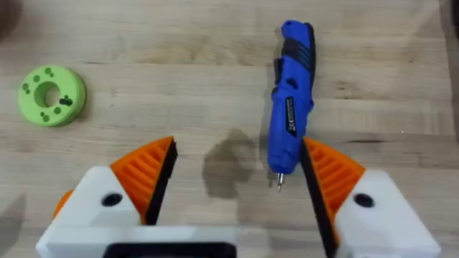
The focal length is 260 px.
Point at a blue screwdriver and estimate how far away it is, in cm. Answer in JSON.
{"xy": [295, 64], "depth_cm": 34.0}
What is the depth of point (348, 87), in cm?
37.1
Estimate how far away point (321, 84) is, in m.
0.37
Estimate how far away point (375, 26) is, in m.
0.38
